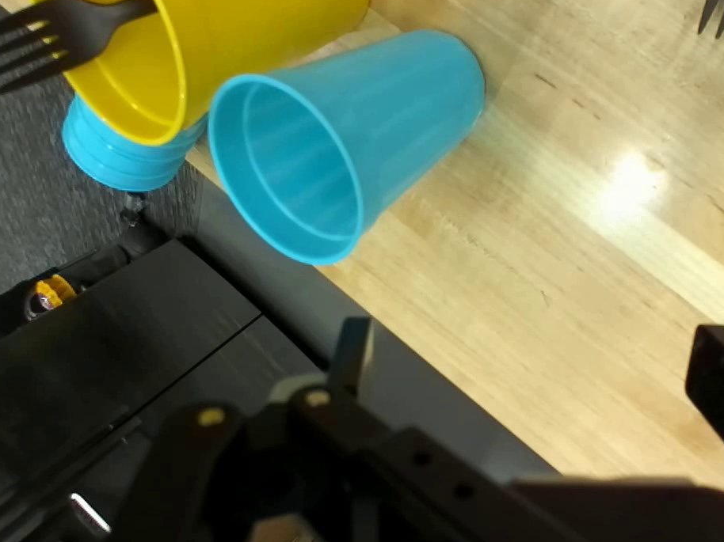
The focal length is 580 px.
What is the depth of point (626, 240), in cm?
28.5
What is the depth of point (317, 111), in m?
0.187
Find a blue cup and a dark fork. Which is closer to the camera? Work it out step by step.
Blue cup: pixel (336, 127), depth ≈ 18.9 cm
Dark fork: pixel (79, 23), depth ≈ 23.5 cm
Comparison: 18.9 < 23.5
Closer: blue cup
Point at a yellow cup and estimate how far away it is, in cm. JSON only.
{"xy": [216, 36], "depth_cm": 21.3}
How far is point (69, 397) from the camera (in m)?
1.840
